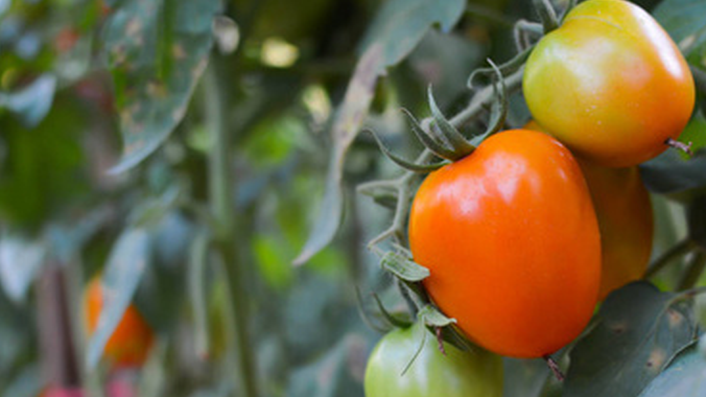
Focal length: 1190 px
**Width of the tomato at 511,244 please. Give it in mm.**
Around 63mm

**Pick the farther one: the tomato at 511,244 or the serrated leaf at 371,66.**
The serrated leaf

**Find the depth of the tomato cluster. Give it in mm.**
Around 335mm

